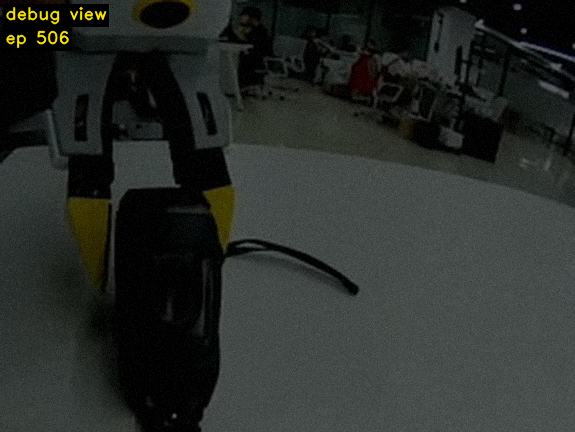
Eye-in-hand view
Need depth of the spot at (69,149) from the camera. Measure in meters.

Maybe 0.189 metres.

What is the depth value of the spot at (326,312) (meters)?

Approximately 0.266 metres.

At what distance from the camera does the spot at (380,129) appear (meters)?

4.668 metres from the camera.

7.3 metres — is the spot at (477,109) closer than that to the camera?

Yep

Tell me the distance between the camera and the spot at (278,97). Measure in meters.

It's roughly 5.061 metres from the lens.

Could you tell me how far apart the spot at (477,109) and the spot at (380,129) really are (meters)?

Roughly 1.252 metres in a straight line.

